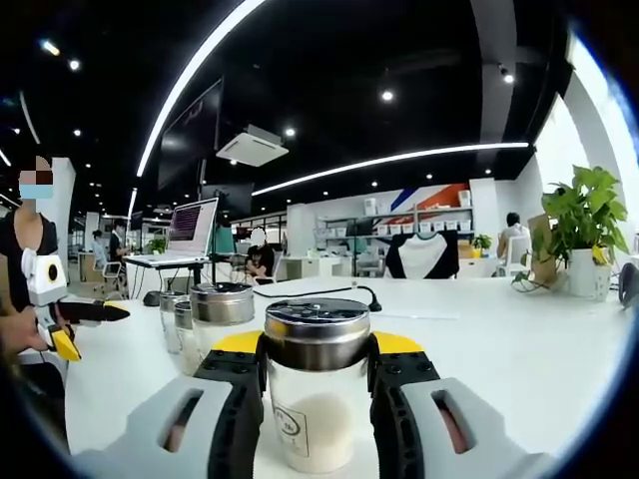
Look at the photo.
Operator: Which is nearer to us in this shot, the spot at (299, 234) or the silver lid at (318, 351)? Return JSON.
Robot: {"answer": "silver lid at (318, 351)"}
Operator: Identify whichever of the spot at (336, 177) and the spot at (351, 78) lies farther from the camera. Return JSON.
Robot: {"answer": "spot at (336, 177)"}
Operator: What's the distance to the spot at (362, 94) from the camera position? (in m) Return JSON.
Robot: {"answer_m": 2.38}
Operator: Camera-to-spot at (443, 155) range? (in m) Return JSON.
Robot: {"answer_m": 3.75}
Operator: Depth to the spot at (328, 315), please. (in m) Return JSON.
Robot: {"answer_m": 0.09}
Operator: Guess how far the spot at (395, 288) is from the lens. (in m) Return JSON.
Robot: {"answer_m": 0.74}
